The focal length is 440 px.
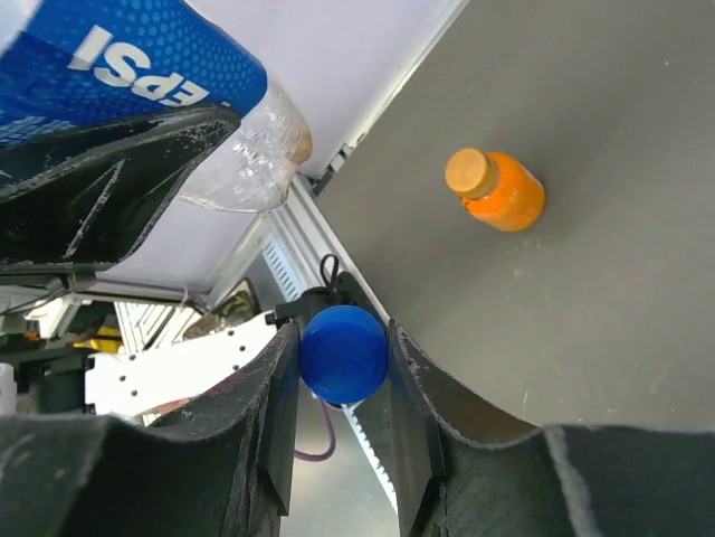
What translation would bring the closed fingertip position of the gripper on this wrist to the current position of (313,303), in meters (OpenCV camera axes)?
(-0.042, 0.013, 0.307)

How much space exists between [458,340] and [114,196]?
1.318 ft

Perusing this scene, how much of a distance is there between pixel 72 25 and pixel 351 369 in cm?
9.8

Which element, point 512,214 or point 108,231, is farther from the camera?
point 512,214

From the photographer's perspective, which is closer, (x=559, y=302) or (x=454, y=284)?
(x=559, y=302)

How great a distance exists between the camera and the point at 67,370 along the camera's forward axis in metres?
0.401

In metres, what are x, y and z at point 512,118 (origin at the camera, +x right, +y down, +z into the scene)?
(0.169, -0.168, 0.476)

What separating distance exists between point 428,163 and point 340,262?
0.177 metres

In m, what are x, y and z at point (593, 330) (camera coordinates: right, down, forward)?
(0.217, 0.053, 0.398)

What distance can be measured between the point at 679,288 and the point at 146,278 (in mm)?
710

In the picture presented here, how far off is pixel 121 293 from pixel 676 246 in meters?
0.715

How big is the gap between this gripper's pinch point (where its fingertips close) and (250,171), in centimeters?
8.8

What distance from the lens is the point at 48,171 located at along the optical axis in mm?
125

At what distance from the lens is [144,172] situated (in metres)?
0.143

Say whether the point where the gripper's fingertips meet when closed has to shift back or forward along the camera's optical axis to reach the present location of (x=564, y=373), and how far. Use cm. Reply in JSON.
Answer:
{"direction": "forward", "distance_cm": 26.0}

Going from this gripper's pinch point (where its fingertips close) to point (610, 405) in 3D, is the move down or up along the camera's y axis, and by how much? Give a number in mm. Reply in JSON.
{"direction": "down", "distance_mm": 97}

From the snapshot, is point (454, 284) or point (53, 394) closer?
point (53, 394)

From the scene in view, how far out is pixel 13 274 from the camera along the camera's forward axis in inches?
5.83

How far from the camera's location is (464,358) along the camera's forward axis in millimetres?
475

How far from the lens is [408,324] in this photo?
0.526m

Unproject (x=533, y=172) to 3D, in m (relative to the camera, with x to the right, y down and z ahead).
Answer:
(0.183, -0.103, 0.454)

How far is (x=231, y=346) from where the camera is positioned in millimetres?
414

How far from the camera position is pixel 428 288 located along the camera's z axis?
51.5 cm

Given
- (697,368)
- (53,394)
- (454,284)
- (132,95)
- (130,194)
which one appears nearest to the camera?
(132,95)

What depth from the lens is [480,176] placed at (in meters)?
0.362

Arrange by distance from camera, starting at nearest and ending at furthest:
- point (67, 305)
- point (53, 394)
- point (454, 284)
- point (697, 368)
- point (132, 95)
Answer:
1. point (132, 95)
2. point (697, 368)
3. point (53, 394)
4. point (454, 284)
5. point (67, 305)

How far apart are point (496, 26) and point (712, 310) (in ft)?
1.225
